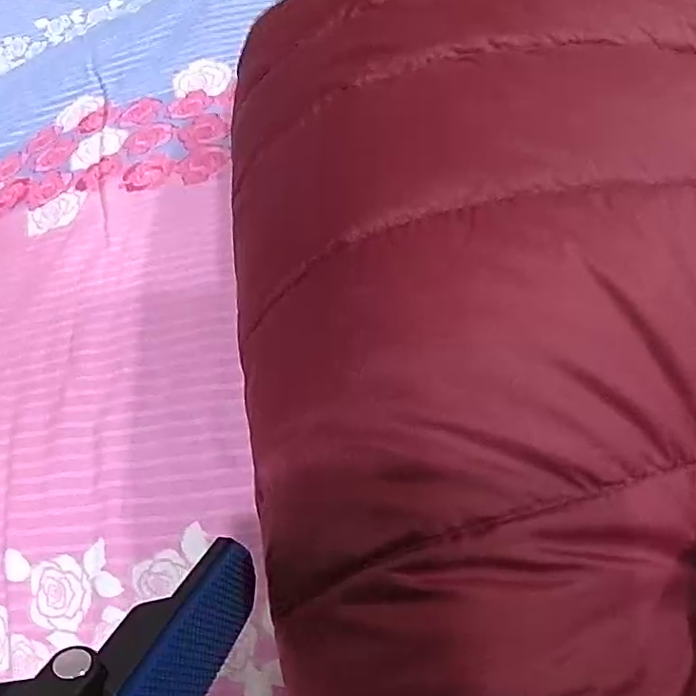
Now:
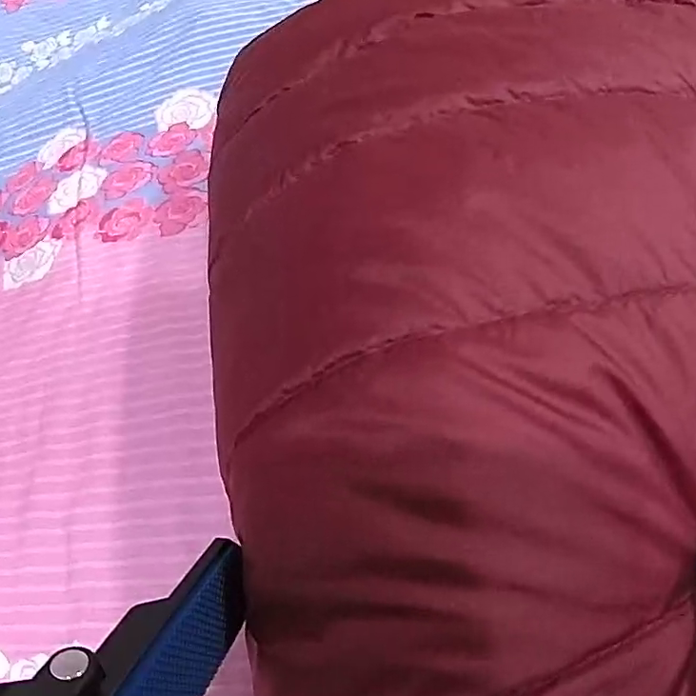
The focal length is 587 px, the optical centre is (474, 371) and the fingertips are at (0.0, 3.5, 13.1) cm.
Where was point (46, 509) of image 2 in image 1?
[76, 420]
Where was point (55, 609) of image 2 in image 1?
[82, 511]
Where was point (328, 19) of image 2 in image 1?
out of view
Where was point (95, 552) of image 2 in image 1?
[124, 453]
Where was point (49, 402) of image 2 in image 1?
[79, 327]
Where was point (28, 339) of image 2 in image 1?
[54, 275]
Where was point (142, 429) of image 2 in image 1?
[172, 345]
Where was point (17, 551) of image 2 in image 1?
[44, 460]
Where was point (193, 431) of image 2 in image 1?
[221, 344]
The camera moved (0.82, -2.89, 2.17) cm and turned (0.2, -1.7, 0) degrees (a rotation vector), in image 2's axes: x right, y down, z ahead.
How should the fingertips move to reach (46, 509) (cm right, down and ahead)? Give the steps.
In image 1: (76, 420)
Lens distortion: too large to triangulate
Depth ≈ 15.6 cm
Right of the camera ≈ -14.6 cm
Down from the camera ≈ 4.7 cm
From the fingertips = (right, down, depth) − fingertips = (-14.6, 4.7, 15.6) − (0.0, 3.5, 13.1) = (-14.6, 1.2, 2.5) cm
Between the fingers? no
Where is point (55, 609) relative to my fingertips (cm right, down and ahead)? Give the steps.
In image 1: (82, 511)
Lens distortion: too large to triangulate
Depth ≈ 13.7 cm
Right of the camera ≈ -13.1 cm
Down from the camera ≈ 7.4 cm
From the fingertips = (right, down, depth) − fingertips = (-13.1, 7.4, 13.7) − (0.0, 3.5, 13.1) = (-13.1, 3.9, 0.6) cm
Between the fingers? no
